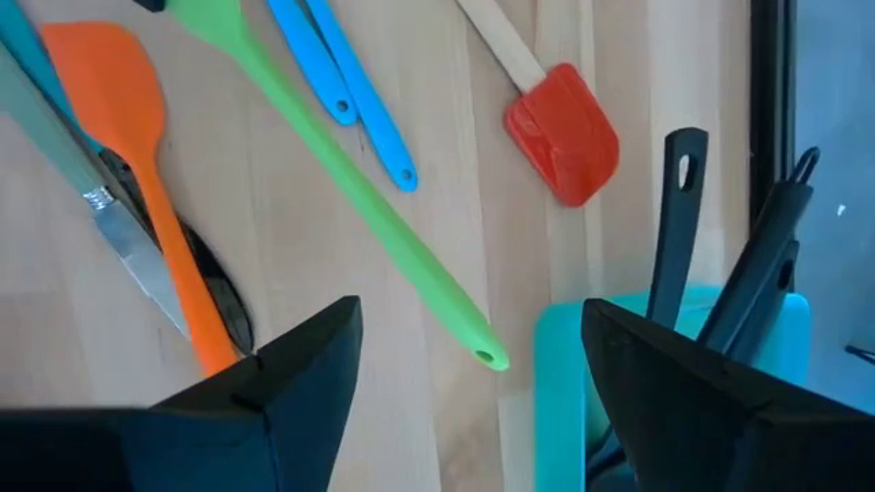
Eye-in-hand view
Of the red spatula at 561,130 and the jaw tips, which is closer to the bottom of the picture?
the jaw tips
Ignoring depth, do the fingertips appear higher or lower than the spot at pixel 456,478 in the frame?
higher
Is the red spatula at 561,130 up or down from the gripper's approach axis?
up
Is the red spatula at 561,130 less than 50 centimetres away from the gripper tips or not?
yes
